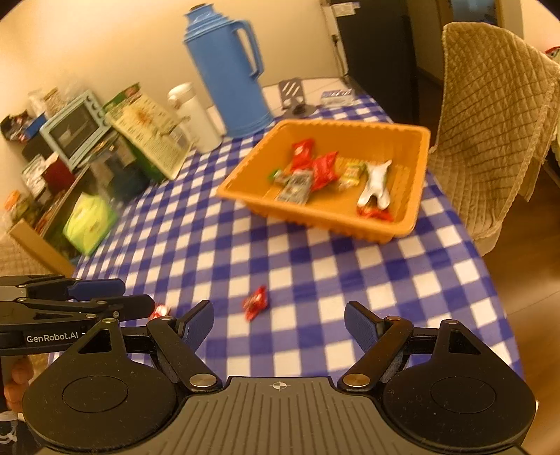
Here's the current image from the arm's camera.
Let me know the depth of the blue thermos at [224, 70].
48.1 cm
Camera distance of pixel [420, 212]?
32.1 cm
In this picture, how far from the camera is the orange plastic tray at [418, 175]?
27.5 cm
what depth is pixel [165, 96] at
115.9 cm
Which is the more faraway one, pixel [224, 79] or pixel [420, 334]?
pixel [224, 79]
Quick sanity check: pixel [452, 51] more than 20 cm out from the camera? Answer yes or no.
yes
